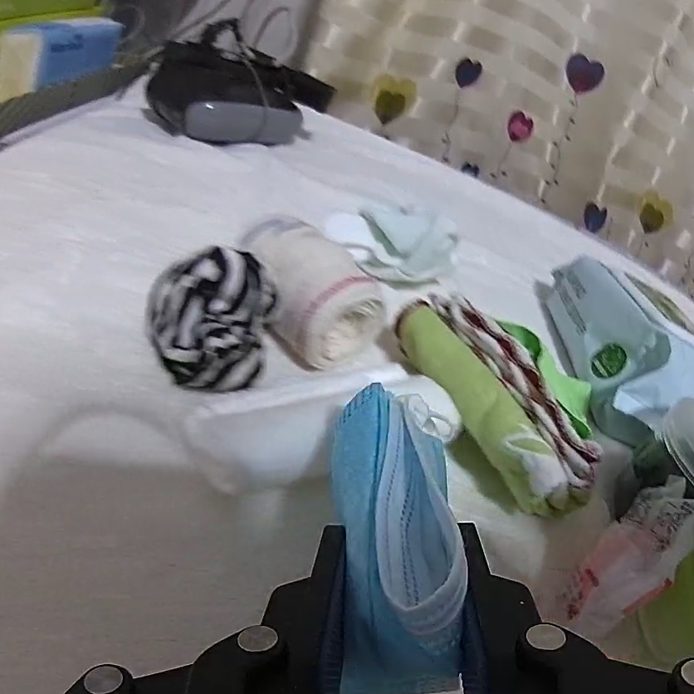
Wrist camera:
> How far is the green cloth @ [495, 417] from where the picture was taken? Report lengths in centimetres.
19.3
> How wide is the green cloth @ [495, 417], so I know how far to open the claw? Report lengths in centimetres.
2.3
